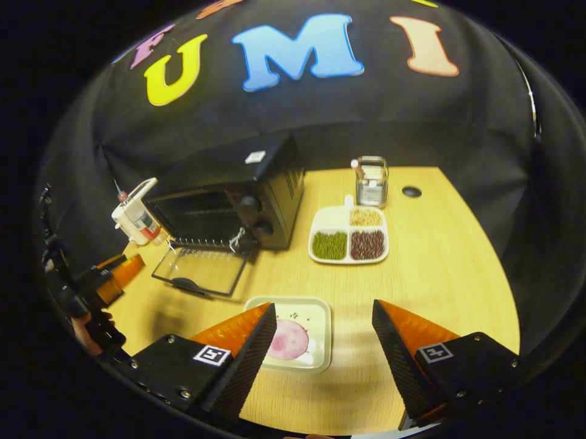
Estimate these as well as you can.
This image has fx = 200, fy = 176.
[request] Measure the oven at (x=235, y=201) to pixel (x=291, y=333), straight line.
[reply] 25.1 centimetres
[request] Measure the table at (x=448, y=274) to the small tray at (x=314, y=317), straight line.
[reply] 24.7 centimetres
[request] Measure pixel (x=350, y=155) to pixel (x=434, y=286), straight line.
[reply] 45.6 centimetres
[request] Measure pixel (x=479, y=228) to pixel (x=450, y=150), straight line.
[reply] 31.2 centimetres
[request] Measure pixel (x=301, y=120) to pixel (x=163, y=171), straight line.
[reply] 60.2 centimetres
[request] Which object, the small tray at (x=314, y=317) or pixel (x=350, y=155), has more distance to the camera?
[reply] pixel (x=350, y=155)
